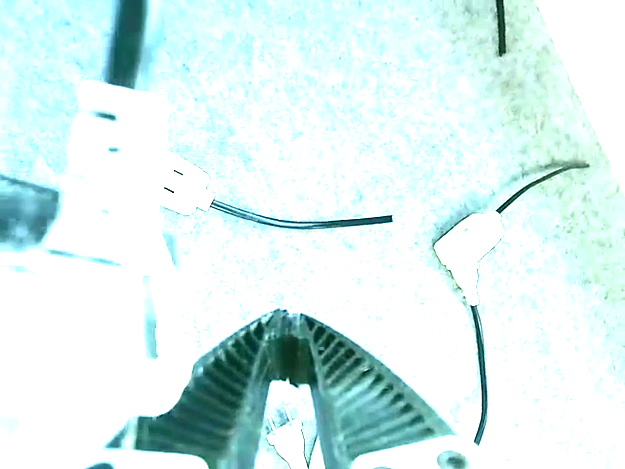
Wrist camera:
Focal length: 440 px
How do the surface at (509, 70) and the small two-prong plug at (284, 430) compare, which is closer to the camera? the small two-prong plug at (284, 430)
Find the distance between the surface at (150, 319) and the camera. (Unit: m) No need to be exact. 0.07 meters
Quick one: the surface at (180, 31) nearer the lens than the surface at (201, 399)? no
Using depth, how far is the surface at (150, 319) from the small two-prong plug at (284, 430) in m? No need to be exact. 0.26 meters
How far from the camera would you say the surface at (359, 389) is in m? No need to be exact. 0.10 meters
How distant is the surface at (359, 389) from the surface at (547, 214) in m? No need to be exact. 0.36 meters
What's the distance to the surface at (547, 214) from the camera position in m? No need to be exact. 0.40 meters
